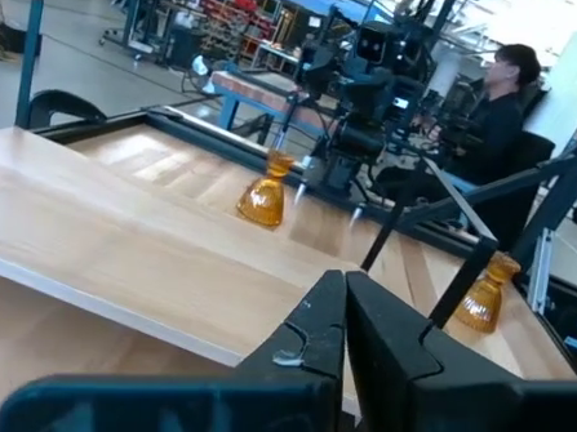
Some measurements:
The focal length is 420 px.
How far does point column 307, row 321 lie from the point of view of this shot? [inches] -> Close to 3.0 in.
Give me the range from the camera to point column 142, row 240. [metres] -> I'd estimate 0.340 m.
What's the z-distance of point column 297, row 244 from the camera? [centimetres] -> It's about 44.7 cm away.
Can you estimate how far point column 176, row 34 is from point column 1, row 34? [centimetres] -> I get 127.4 cm.
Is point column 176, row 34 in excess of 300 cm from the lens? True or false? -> true
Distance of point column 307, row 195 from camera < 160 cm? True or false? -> true
